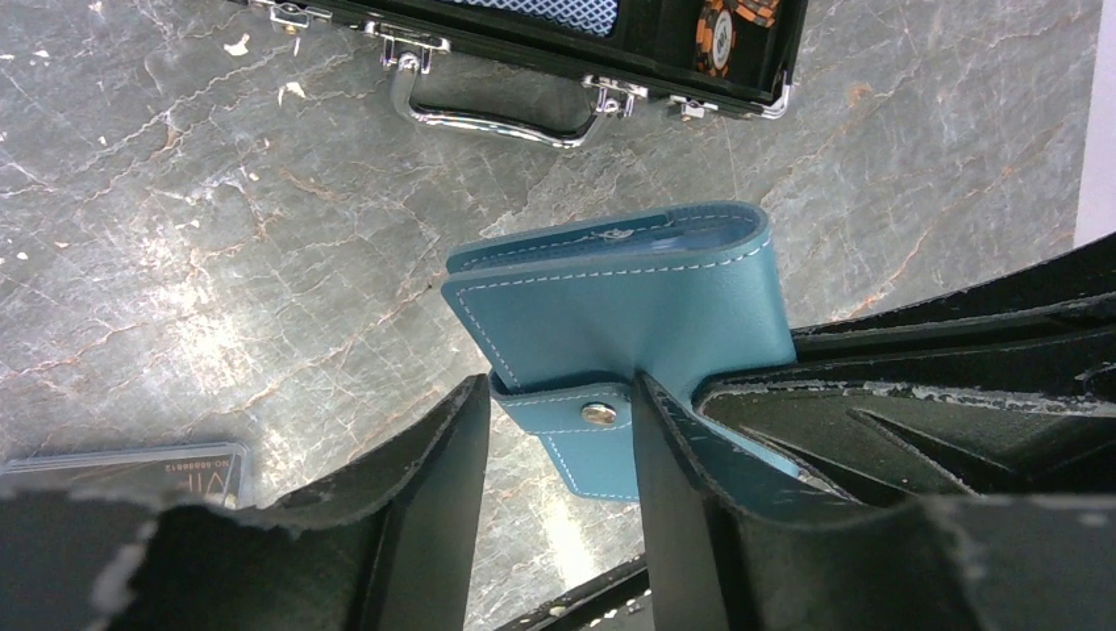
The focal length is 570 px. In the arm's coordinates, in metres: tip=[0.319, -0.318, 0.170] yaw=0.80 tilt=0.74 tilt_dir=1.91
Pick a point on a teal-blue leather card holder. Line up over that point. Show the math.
Teal-blue leather card holder: at (598, 301)
Spot straight below the gripper: (555, 384)
Error right in the image ≈ 0.003 m
Error up in the image ≈ 0.026 m
Image right, in the arm's axes = (cos(yaw), sin(yaw)) = (cos(0.80), sin(0.80)) = (0.697, 0.717)
Image up, in the arm's axes = (-sin(yaw), cos(yaw)) = (-0.717, 0.697)
Move = error right × image right + error up × image up = 0.003 × (0.697, 0.717) + 0.026 × (-0.717, 0.697) = (-0.017, 0.020) m
Goal = tip + move = (0.319, -0.318) + (-0.017, 0.020) = (0.302, -0.298) m
Length of the move = √((-0.017)² + 0.020²) = 0.026 m
Already lined up (within 0.02 m)? 0.026 ≥ 0.02, so no
